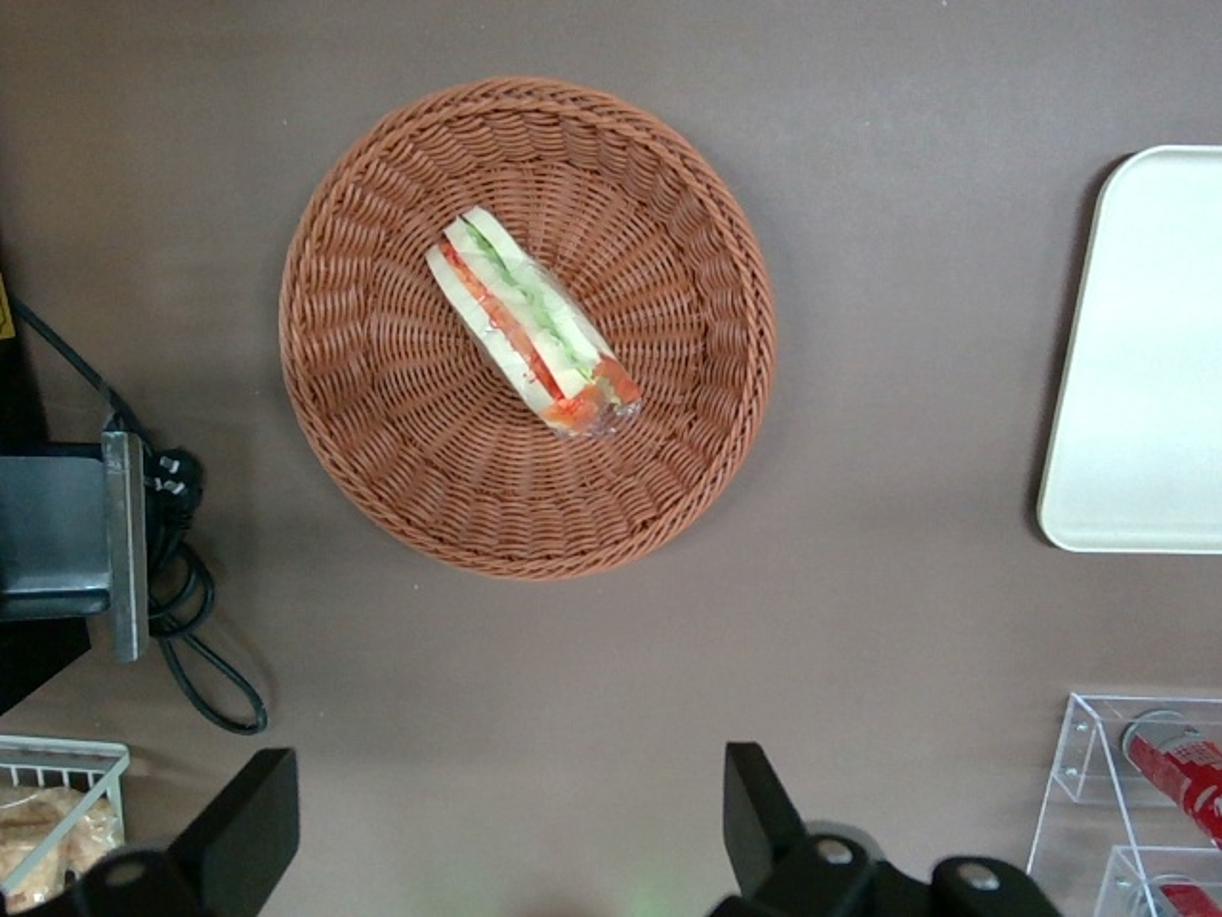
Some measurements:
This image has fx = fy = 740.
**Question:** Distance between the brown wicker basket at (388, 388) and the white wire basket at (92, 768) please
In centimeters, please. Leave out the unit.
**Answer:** 38.5

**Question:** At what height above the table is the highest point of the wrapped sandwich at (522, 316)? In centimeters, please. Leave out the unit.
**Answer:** 13.1

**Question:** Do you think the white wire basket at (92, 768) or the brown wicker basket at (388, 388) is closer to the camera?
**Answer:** brown wicker basket

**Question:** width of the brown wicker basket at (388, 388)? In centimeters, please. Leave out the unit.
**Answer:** 28.6

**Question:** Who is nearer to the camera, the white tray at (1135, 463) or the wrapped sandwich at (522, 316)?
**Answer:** wrapped sandwich

